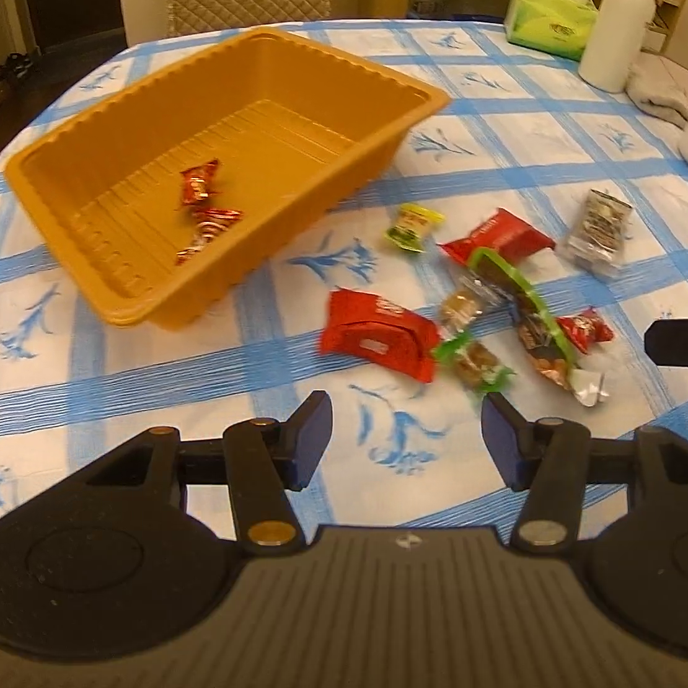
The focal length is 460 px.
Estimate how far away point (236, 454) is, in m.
0.083
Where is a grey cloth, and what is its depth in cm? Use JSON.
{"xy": [655, 93], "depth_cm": 49.8}
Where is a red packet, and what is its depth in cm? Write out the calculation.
Pixel: (369, 328)
Edges: (327, 317), (432, 348)
Apparent size = sqrt((432 - 327)^2 + (348 - 317)^2) = 109 px
Physical size: about 5.9 cm
Depth = focal length * physical size / apparent size = 460 * 5.9 / 109 = 24.9 cm
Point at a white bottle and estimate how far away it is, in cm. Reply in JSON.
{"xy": [613, 45], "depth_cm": 48.6}
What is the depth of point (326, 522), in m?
0.197
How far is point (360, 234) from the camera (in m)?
0.312
